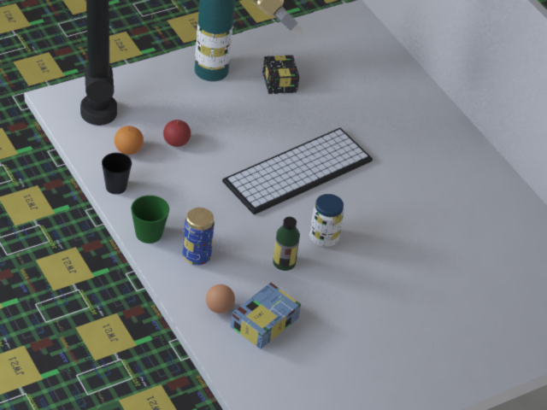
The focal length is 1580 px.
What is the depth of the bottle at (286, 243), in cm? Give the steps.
Real size ≈ 5.2 cm
Opposite edges: (275, 242), (298, 245)
Apparent size = √((298 − 275)² + (245 − 242)²) = 23 px
Distance = focal length × real size ÷ apparent size = 1580 × 5.2 ÷ 23 = 357.2 cm
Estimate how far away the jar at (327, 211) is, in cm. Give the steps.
Real size ≈ 12.3 cm
Opposite edges: (322, 245), (331, 193)
Apparent size = √((331 − 322)² + (245 − 193)²) = 53 px
Distance = focal length × real size ÷ apparent size = 1580 × 12.3 ÷ 53 = 366.7 cm
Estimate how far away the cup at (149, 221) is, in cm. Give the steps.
Real size ≈ 10.9 cm
Opposite edges: (149, 195), (149, 243)
Apparent size = 243 − 195 = 48 px
Distance = focal length × real size ÷ apparent size = 1580 × 10.9 ÷ 48 = 358.8 cm
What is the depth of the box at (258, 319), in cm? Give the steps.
Real size ≈ 13.8 cm
Opposite edges: (241, 334), (289, 295)
Apparent size = √((289 − 241)² + (334 − 295)²) = 62 px
Distance = focal length × real size ÷ apparent size = 1580 × 13.8 ÷ 62 = 351.7 cm
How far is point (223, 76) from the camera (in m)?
4.033
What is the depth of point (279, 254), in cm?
355.7
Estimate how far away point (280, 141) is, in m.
3.894
